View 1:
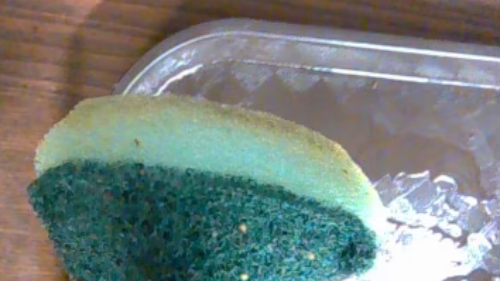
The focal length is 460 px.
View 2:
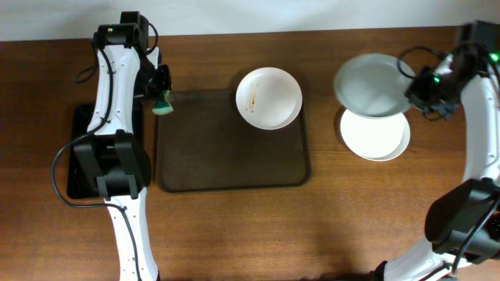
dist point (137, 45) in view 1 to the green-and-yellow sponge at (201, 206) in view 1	0.108 m
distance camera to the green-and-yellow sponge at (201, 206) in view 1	0.068 m
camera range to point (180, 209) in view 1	0.067 m
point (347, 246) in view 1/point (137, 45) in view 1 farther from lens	Point (137, 45) in view 1
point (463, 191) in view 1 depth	0.206 m
